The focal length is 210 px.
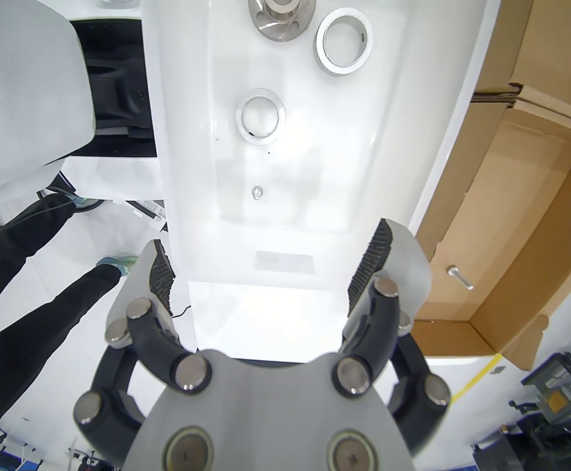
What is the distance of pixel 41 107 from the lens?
0.609 feet

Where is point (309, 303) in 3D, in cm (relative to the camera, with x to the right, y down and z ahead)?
(5.8, 11.5, 33.6)

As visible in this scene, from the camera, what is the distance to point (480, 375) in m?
1.666

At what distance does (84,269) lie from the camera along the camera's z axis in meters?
1.171

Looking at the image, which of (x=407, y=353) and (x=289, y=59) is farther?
(x=289, y=59)

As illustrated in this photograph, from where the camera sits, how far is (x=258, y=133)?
0.220 metres

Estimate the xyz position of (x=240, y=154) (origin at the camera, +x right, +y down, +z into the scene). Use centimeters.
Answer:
(-3.5, -8.2, 23.1)

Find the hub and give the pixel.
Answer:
[281,13]

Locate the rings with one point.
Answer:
(260, 117)

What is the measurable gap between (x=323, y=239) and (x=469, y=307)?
0.965 feet

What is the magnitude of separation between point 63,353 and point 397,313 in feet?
7.958

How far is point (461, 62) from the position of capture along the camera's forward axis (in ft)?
0.589

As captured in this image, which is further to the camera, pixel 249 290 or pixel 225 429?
pixel 249 290

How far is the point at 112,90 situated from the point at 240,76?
546mm

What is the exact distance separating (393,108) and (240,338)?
406mm

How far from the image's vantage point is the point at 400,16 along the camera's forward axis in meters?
0.167

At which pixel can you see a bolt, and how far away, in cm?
[459,277], 28.5 cm

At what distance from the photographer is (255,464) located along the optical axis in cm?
4.3

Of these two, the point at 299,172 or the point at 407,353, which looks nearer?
the point at 407,353

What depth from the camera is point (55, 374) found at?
1771mm

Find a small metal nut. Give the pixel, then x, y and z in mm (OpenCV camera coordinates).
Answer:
(256, 192), at (-19, -44, 246)
